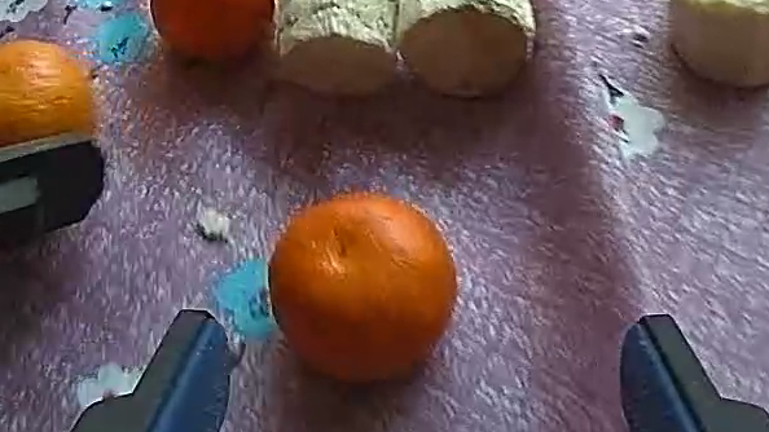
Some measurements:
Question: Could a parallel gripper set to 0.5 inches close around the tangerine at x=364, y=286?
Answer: no

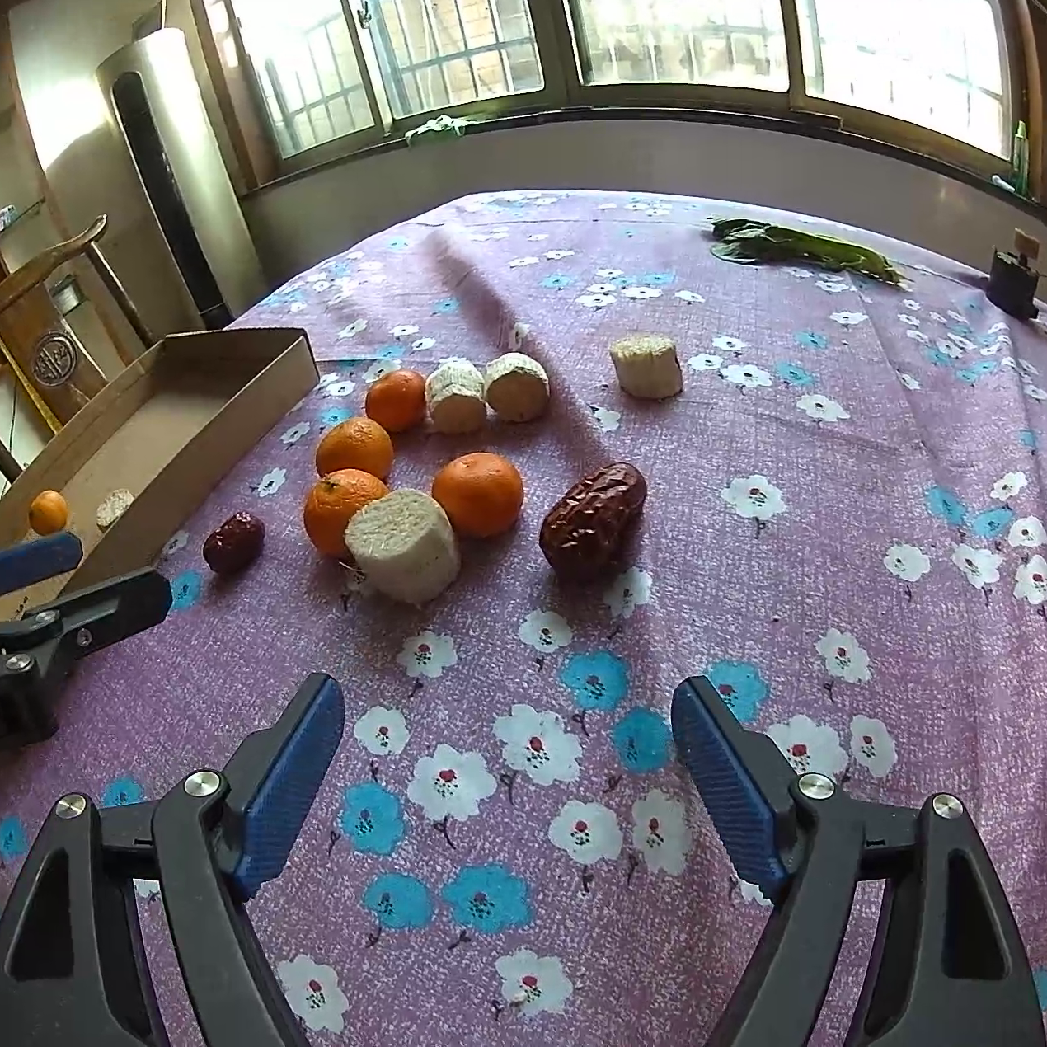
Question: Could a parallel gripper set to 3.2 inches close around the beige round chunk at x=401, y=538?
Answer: yes

